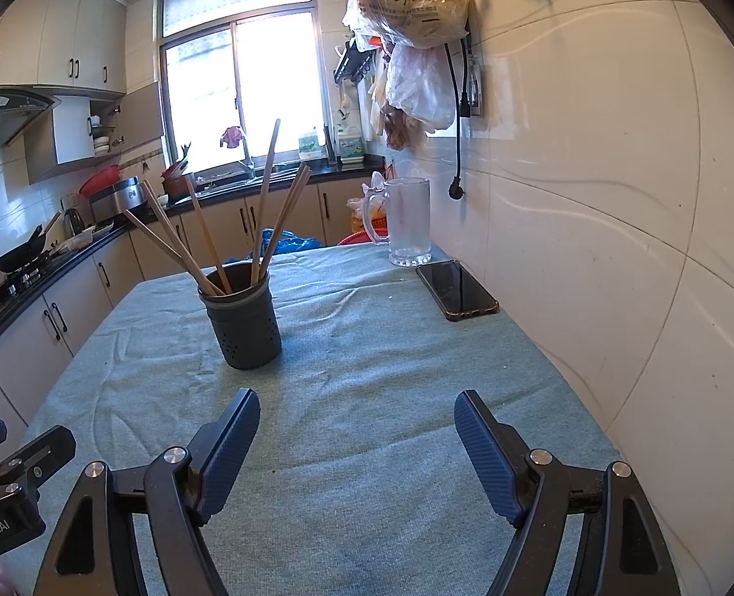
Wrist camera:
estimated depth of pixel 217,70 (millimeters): 1491
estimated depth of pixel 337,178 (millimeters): 1413
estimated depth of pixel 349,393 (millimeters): 288
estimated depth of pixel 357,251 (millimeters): 619
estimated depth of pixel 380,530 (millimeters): 166
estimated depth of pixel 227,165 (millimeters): 1787
